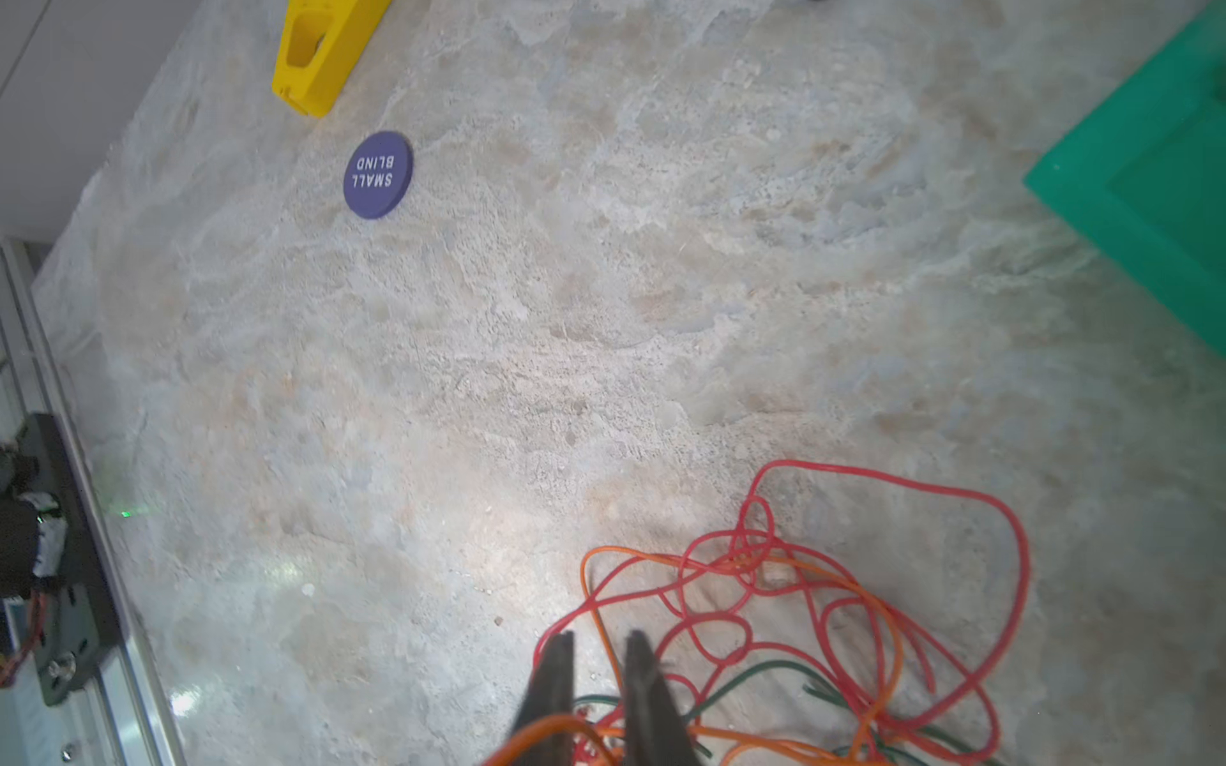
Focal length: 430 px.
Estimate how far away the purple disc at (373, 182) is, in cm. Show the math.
Real span: about 5.0 cm
Opposite edges: (358, 214), (398, 133)
Span in the image = sqrt((398 - 358)^2 + (214 - 133)^2) = 90 px
Distance from the camera = focal length * real span / span in the image = 430 * 5.0 / 90 = 23.9 cm
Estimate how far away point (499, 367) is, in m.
0.210
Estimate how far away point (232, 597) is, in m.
0.256
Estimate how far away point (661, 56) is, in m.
0.199
